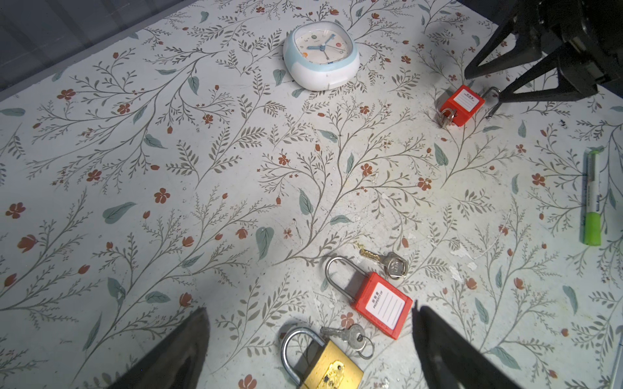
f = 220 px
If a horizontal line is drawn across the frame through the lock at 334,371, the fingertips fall above it.
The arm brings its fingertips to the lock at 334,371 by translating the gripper 0.021 m to the right, 0.125 m down and 0.043 m forward.
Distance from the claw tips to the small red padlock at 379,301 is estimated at 0.140 m.
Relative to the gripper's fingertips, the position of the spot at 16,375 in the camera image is lower.
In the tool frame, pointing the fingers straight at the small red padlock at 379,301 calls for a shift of 0.067 m to the right and 0.092 m down.
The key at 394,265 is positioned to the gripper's right.
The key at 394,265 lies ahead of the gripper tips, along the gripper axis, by 0.119 m.
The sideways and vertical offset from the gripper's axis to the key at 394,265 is 0.093 m to the right and 0.084 m down.
